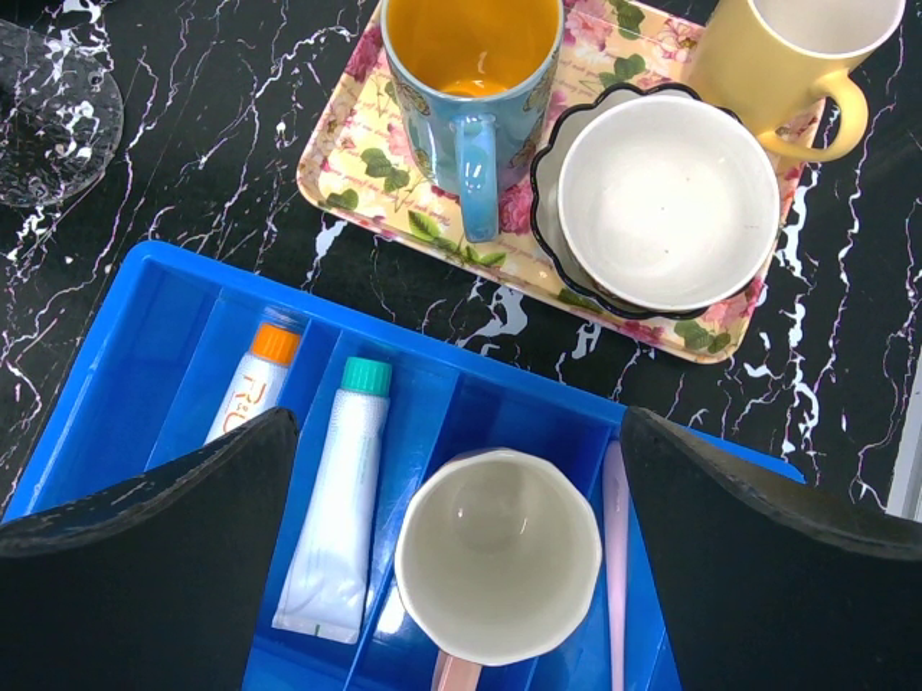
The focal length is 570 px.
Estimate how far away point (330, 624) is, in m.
0.315
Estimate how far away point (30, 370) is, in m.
0.354
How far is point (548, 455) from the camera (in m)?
0.341
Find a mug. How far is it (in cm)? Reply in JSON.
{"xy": [770, 56], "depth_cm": 28.1}
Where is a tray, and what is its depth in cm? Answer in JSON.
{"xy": [615, 39], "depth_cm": 38.1}
